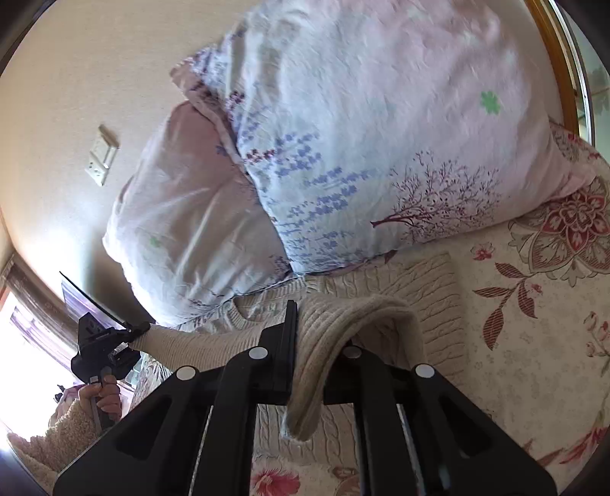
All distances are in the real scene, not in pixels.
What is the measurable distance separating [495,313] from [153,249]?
49.9 cm

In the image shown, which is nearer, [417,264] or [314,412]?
[314,412]

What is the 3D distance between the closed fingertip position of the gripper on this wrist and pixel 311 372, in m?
0.056

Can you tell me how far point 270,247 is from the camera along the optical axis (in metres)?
0.363

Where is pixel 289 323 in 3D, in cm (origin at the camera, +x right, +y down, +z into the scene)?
(-0.7, 3.4, 10.1)

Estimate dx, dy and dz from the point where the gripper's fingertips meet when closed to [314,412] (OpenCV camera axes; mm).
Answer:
(3, 21, -61)

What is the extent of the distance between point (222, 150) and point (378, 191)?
0.742 ft

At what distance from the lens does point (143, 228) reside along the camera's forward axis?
13.89 inches

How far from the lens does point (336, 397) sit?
2.73 inches

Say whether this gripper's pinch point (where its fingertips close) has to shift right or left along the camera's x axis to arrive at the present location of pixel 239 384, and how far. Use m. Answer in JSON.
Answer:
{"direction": "left", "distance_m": 0.021}

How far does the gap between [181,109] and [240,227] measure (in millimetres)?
213

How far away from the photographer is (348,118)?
0.202 meters

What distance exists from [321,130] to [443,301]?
213 mm

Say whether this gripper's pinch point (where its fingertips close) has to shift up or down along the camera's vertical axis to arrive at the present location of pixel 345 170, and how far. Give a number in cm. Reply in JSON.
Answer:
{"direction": "up", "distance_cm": 11.5}

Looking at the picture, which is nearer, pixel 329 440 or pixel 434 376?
pixel 434 376

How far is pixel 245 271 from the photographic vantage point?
37.4 cm

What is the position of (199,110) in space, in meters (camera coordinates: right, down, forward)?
(-0.155, -0.205, 0.283)

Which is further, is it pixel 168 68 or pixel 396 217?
pixel 168 68

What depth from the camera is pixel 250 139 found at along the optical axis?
27.1 cm

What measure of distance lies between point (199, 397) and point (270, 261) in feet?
1.017

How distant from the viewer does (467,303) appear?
7.10 inches

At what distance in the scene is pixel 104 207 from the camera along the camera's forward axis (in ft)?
1.748

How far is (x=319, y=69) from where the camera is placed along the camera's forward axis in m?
0.194

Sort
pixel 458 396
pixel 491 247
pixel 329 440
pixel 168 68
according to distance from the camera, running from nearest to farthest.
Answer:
1. pixel 458 396
2. pixel 329 440
3. pixel 491 247
4. pixel 168 68

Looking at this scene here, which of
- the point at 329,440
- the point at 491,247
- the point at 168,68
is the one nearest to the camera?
the point at 329,440

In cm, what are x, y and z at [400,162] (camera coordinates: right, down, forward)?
(8.9, -8.0, 19.6)

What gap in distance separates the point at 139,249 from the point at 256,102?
34.4cm
